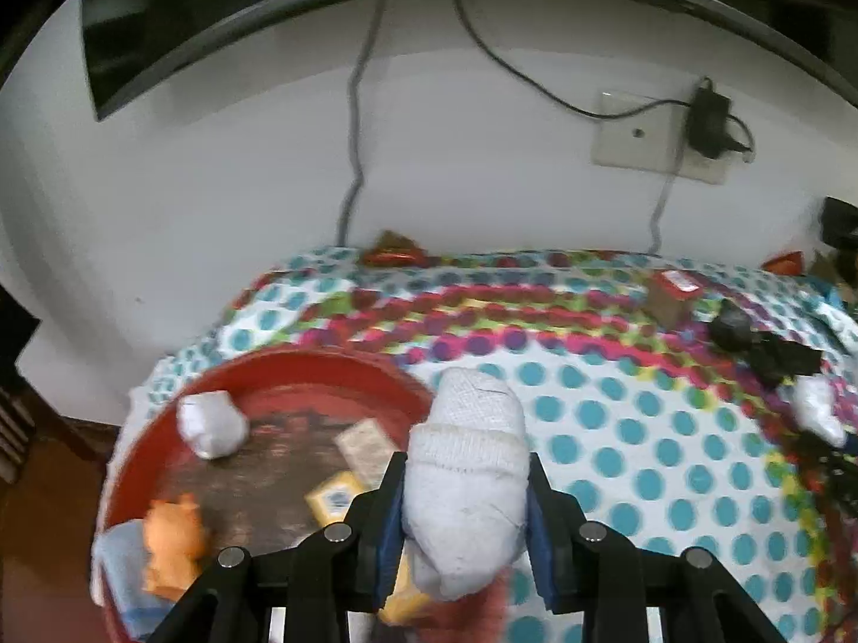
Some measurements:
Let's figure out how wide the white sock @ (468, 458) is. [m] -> 0.035 m
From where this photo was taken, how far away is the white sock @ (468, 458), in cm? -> 10.2 cm
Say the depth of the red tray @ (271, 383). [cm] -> 29.5 cm
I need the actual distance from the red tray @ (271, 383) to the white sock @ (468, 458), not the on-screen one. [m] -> 0.261 m
